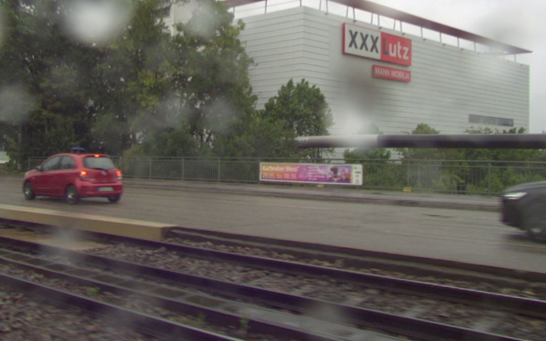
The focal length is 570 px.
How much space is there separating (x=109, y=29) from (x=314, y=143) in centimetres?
1748

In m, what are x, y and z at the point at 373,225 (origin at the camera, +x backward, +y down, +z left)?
(-12.70, 1.13, -2.12)

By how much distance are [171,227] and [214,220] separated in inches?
89.2

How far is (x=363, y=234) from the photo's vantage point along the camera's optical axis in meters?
11.1

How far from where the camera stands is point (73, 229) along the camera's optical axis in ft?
34.2

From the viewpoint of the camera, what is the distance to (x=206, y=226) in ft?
36.3

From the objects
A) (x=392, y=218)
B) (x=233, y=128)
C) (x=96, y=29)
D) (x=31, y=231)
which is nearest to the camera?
(x=31, y=231)

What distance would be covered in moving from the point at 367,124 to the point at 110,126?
4832 centimetres

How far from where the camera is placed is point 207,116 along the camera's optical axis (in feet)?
113

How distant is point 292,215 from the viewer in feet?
47.2

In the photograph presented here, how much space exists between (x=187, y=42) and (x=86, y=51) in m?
10.8

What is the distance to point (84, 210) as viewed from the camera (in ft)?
45.2

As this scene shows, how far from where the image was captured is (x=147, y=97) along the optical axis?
117ft

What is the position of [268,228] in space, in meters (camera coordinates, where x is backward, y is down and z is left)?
(-11.26, 1.10, 0.12)

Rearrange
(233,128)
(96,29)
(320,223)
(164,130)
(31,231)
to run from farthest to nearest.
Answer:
(96,29) → (164,130) → (233,128) → (320,223) → (31,231)

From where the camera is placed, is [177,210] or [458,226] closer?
[458,226]

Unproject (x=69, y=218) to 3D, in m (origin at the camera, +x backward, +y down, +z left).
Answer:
(-11.65, 1.01, 4.29)

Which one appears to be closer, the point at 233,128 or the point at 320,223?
the point at 320,223

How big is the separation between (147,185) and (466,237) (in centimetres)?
847

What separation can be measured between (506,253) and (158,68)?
2895 centimetres

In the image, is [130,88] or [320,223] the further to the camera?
[130,88]

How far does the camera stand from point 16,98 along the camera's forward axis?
118ft

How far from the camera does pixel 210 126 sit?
34397 mm
